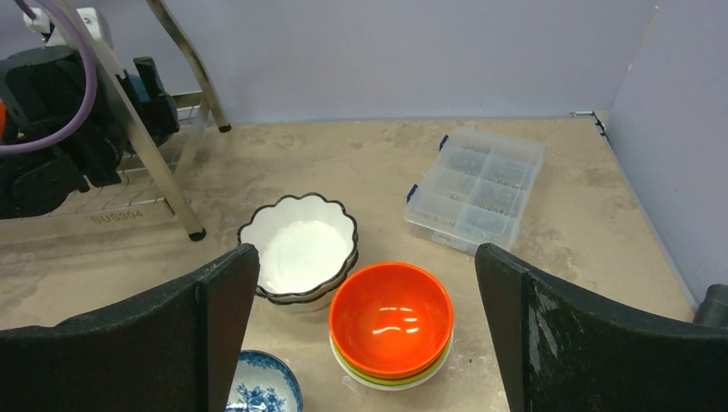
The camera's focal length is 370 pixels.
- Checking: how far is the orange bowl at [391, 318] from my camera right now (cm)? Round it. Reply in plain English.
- The camera sees the orange bowl at [391, 318] at a depth of 37 cm.
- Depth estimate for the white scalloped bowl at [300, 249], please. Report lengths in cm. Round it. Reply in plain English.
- Along the camera's viewing axis, the white scalloped bowl at [300, 249] is 46 cm out.
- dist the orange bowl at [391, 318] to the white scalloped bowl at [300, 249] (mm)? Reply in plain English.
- The straight-line distance between the orange bowl at [391, 318] and the white scalloped bowl at [300, 249] is 151 mm.
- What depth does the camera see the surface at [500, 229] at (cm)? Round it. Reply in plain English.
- Measured from the camera, the surface at [500, 229] is 44 cm away.
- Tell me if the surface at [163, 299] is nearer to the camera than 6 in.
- yep
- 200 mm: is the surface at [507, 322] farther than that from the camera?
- nope
